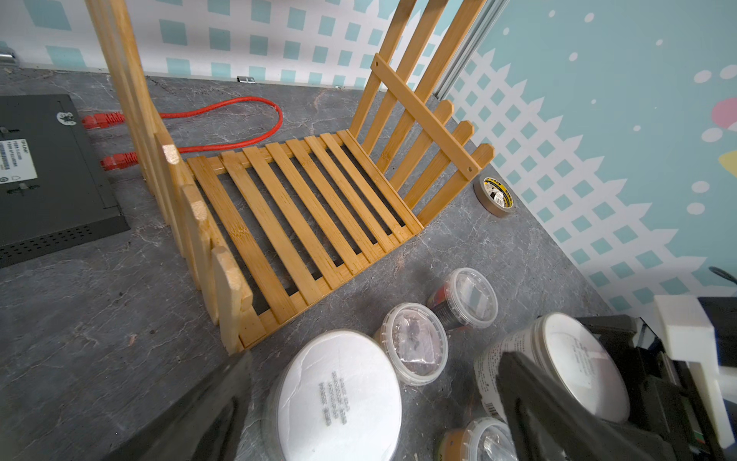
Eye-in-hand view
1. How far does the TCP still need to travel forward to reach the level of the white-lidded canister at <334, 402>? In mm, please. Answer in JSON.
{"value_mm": 34}
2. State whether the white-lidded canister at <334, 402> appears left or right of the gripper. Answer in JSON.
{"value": "left"}
